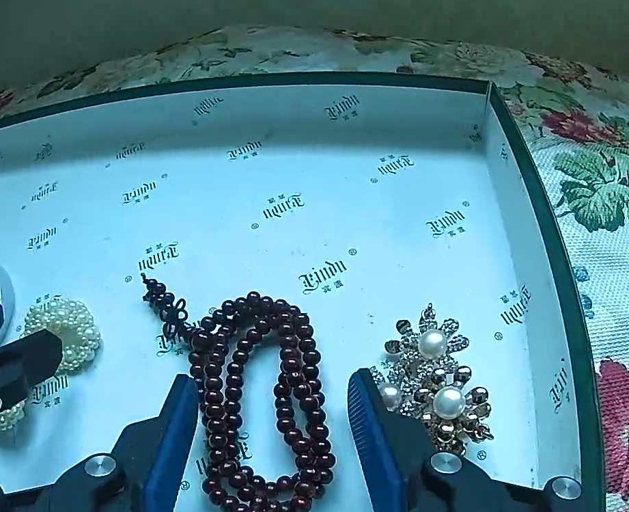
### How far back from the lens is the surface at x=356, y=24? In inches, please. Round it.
16 inches

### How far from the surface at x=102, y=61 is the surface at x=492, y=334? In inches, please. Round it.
19 inches

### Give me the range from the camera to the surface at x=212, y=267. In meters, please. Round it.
0.17 meters

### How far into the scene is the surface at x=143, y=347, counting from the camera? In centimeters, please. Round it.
15 centimeters

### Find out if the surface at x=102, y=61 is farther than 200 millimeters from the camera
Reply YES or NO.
YES

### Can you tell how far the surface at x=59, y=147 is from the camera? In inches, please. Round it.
9 inches

